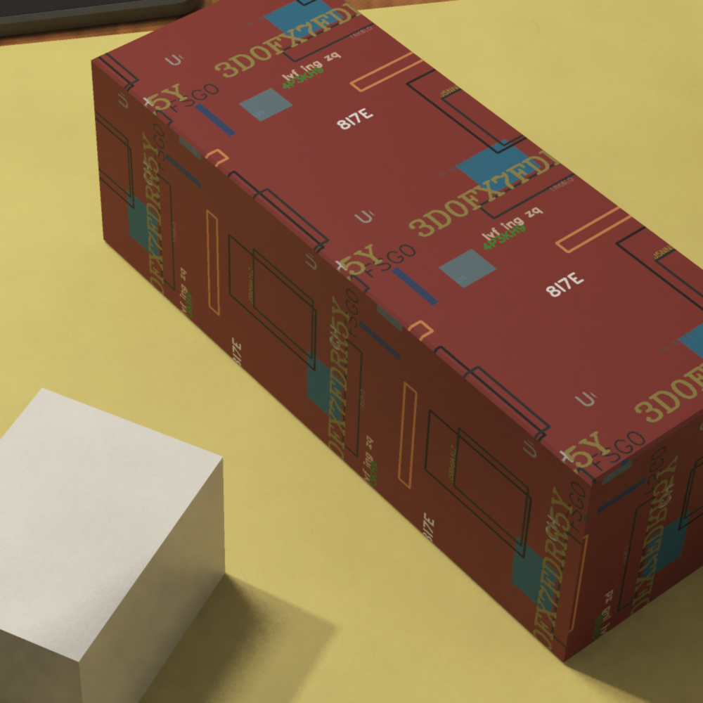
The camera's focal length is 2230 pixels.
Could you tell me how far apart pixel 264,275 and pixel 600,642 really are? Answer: 0.132 m
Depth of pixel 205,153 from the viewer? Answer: 0.597 m
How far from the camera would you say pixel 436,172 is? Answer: 0.594 m
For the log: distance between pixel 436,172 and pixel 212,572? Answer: 0.121 m
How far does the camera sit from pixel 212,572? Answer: 0.576 m
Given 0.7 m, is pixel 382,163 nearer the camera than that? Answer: Yes
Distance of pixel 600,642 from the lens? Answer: 0.573 m
